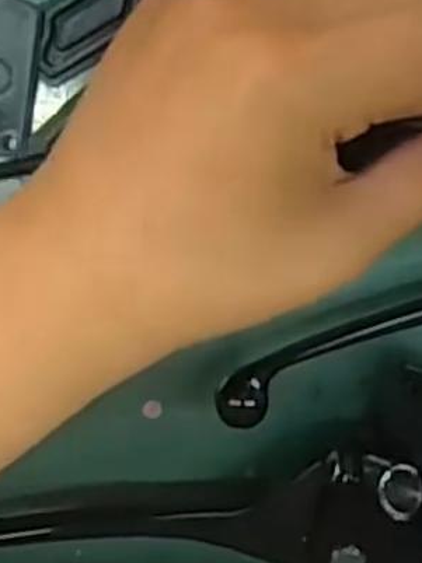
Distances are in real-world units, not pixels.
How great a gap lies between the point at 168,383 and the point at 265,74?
0.485 ft

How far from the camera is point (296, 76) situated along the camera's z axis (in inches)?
6.27

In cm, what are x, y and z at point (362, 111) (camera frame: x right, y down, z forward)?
(2.9, -3.3, 16.4)

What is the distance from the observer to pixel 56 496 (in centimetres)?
27.6

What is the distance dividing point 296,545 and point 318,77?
0.158 metres

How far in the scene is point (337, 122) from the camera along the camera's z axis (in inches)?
6.46

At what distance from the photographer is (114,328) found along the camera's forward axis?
0.629 feet

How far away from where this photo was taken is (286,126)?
0.162 metres

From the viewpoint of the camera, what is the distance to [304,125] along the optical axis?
0.162m

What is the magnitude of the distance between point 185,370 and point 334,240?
0.109 metres

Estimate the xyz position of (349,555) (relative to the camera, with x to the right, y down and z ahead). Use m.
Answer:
(0.039, 0.077, 0.259)

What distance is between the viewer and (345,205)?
0.186 metres

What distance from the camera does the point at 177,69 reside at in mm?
171

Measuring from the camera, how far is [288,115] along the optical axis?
0.529 ft

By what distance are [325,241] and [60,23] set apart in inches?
4.60

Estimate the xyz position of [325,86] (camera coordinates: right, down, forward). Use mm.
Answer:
(22, -37, 160)
